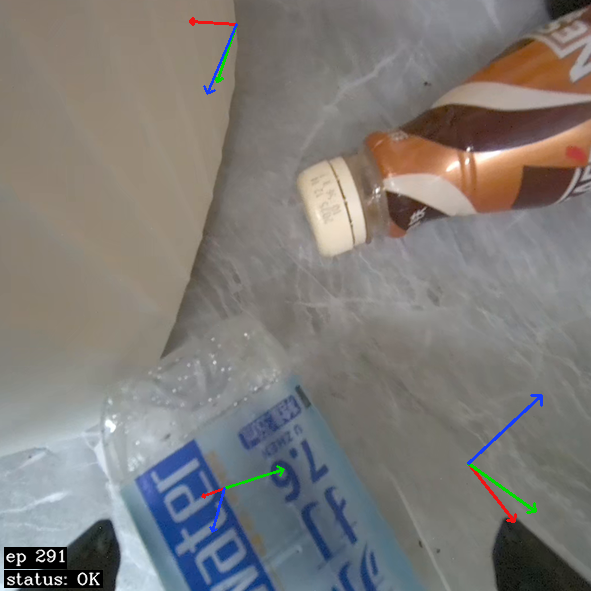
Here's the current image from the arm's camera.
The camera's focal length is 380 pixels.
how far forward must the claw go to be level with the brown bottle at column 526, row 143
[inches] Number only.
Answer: 2.9
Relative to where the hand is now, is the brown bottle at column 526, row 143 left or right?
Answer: right
